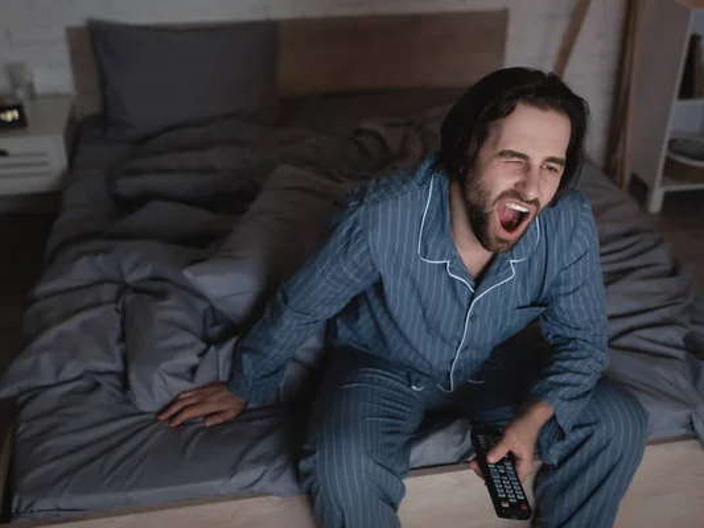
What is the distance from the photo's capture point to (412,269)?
1332mm

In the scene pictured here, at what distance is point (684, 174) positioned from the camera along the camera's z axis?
2.86 metres

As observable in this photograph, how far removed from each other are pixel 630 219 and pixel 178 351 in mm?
1246

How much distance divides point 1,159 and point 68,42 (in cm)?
52

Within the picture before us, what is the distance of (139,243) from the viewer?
5.57ft

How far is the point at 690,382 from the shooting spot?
1507 millimetres

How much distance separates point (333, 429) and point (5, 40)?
2025mm

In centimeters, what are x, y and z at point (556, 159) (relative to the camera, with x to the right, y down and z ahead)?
(33, -17, 120)

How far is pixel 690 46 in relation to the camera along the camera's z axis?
8.90 ft

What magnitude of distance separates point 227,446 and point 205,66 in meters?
1.52

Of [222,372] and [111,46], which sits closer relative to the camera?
[222,372]

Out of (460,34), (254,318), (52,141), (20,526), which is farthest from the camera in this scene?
(460,34)

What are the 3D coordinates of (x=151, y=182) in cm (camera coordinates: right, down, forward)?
(-55, -22, 206)

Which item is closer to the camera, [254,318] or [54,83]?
[254,318]

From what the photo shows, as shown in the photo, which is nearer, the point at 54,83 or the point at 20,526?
the point at 20,526

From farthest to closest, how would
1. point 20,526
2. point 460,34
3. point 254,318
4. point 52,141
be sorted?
point 460,34
point 52,141
point 254,318
point 20,526

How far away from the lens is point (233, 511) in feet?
4.37

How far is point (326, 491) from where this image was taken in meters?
1.26

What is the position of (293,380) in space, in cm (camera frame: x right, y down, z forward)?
(-12, 23, 148)

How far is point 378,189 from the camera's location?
132 cm

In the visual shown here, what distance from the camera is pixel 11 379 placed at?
1466 millimetres

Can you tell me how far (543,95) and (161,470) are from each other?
91 cm

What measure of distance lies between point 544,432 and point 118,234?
1.11 m
